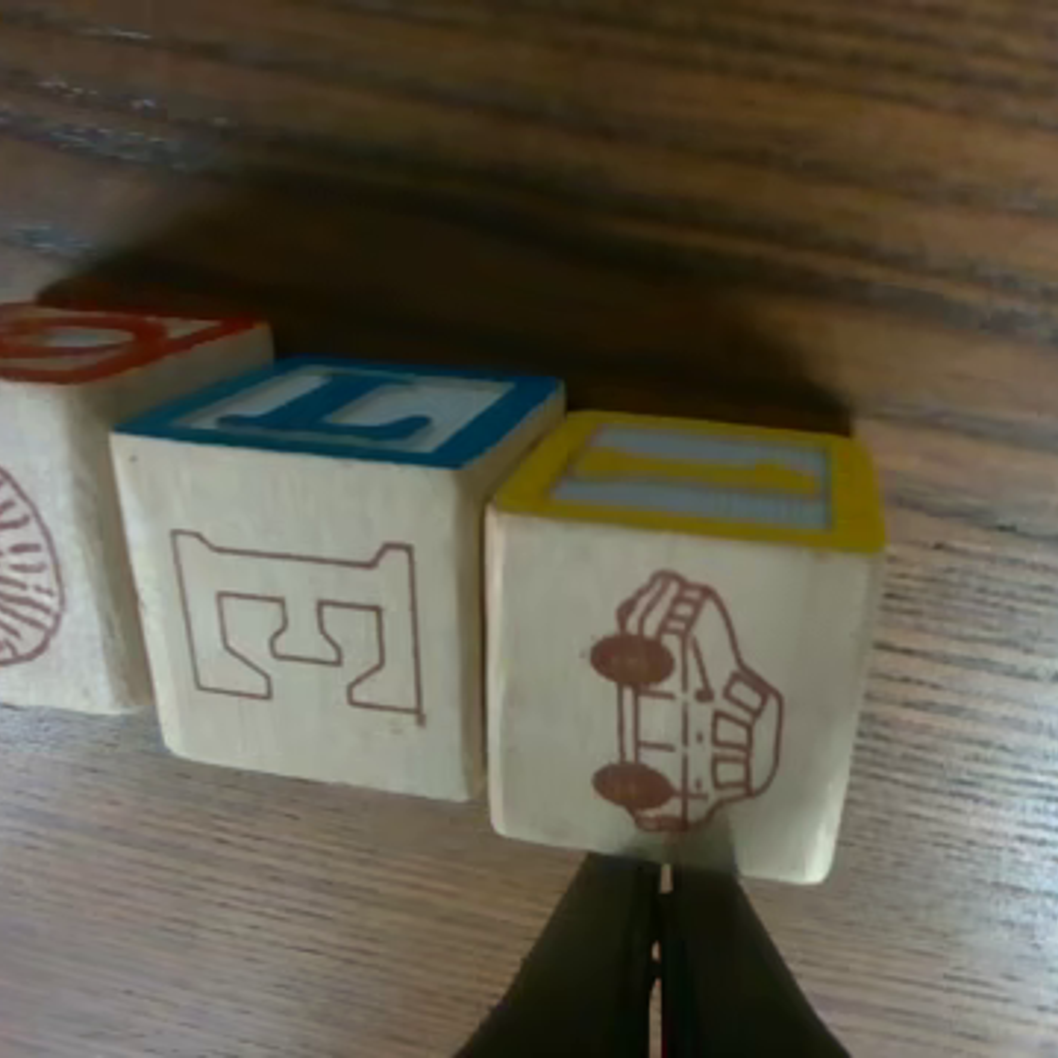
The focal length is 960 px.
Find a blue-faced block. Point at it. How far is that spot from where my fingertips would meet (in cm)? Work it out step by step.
Where the fingertips would meet: at (650, 876), depth ≈ 9.5 cm
Blue-faced block: at (312, 474), depth ≈ 7.2 cm
Forward = object depth - fingertip depth = 7.2 - 9.5 = -2.3 cm
Right of the fingertips ≈ -2.6 cm
Down from the fingertips ≈ -3.9 cm
Distance = √(forward² + right² + down²) = √((-2.3)² + (-2.6)² + (-3.9)²) = 5.2 cm
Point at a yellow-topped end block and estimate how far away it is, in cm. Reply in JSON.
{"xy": [683, 533], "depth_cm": 7.0}
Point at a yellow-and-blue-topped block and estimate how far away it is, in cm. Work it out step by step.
Location: (645, 471)
Opposite edges: (526, 458), (877, 497)
Size in the image = √((877 - 526)² + (497 - 458)²) = 353 px
Actual size ≈ 3.0 cm
Distance = focal length × actual size / size in the image = 960 × 3.0 / 353 = 8.2 cm
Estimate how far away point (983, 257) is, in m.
0.09
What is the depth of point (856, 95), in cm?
8.4
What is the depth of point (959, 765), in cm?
10.7
